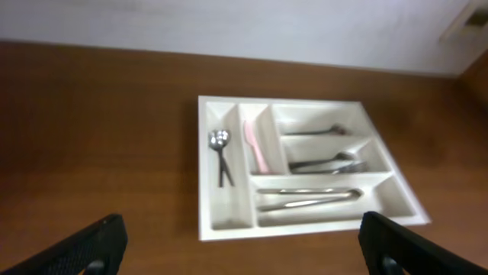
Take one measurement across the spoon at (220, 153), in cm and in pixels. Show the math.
Real span ~ 13.1 cm
Endpoints: (219, 129), (222, 187)
Span in the image = sqrt((222 - 219)**2 + (187 - 129)**2) = 58 px
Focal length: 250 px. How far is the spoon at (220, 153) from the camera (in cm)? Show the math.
Depth = focal length * real span / span in the image = 250 * 13.1 / 58 = 56.5 cm
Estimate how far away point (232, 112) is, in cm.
60.0
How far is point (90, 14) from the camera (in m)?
0.64
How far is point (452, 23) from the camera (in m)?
0.80
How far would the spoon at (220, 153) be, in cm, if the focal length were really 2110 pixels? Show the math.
Depth = focal length * real span / span in the image = 2110 * 13.1 / 58 = 476.6 cm
